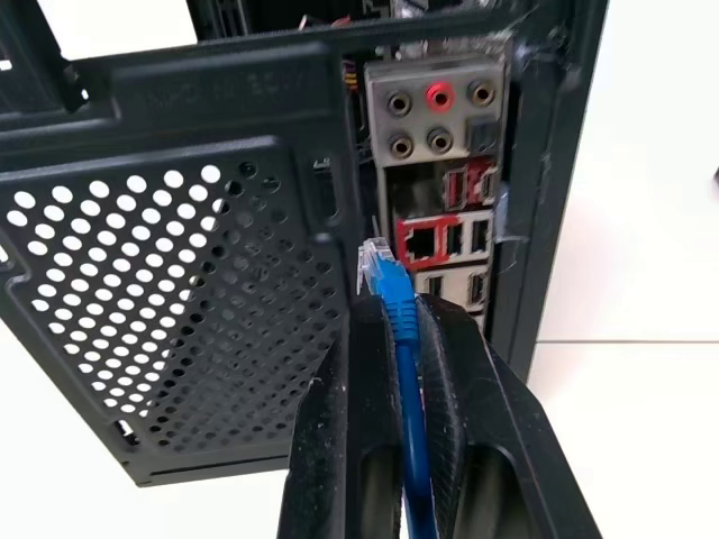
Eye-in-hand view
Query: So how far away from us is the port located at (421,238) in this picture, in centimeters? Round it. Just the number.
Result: 15
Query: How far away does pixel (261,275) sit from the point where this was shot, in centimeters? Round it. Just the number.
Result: 15
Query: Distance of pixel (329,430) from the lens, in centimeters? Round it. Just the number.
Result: 6
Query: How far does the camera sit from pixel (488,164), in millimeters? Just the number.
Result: 138
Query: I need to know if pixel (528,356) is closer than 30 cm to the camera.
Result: Yep
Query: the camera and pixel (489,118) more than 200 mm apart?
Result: Nope
